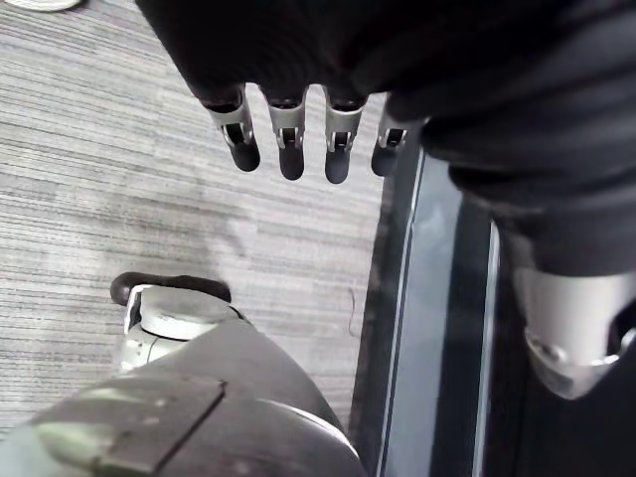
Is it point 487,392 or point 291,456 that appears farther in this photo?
point 487,392

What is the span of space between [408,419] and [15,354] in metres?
0.64

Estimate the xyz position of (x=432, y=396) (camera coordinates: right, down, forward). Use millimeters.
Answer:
(189, 265, 539)

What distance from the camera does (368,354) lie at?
651 millimetres

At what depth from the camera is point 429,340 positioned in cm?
54.1

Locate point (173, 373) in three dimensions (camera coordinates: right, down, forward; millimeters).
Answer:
(-70, 57, 138)

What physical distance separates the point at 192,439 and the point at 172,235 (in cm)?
49.7

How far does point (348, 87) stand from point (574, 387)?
0.12 metres

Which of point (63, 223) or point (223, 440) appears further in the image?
point (63, 223)

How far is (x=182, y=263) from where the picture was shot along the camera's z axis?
531 millimetres

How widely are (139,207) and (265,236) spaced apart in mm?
215

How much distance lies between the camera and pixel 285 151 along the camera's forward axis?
0.16 metres

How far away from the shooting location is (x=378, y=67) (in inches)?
2.55

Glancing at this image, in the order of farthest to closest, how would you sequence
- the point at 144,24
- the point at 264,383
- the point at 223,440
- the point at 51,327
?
the point at 144,24
the point at 51,327
the point at 264,383
the point at 223,440

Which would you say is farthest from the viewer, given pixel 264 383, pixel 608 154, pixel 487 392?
pixel 487 392

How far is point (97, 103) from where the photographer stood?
1.604 feet

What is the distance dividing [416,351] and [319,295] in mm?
211

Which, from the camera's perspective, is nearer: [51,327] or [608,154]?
[608,154]

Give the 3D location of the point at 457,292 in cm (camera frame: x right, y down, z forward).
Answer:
(24.4, 8.5, 56.3)

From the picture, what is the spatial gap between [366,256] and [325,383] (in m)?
0.28

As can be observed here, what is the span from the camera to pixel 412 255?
53.6cm

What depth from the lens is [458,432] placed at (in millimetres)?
555

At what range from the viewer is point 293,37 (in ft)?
0.22
